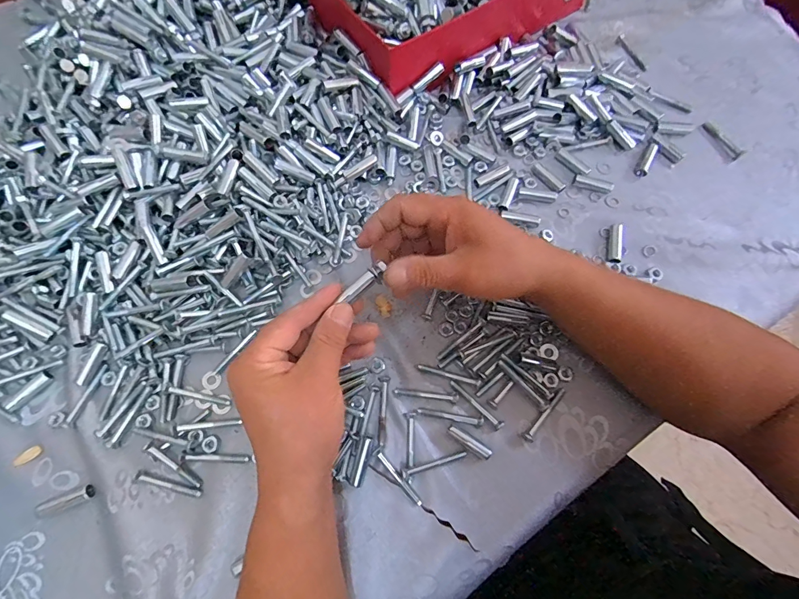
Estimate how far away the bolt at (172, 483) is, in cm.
31.9
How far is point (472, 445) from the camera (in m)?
0.325
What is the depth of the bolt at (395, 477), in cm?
32.1
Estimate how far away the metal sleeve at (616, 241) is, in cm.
39.2
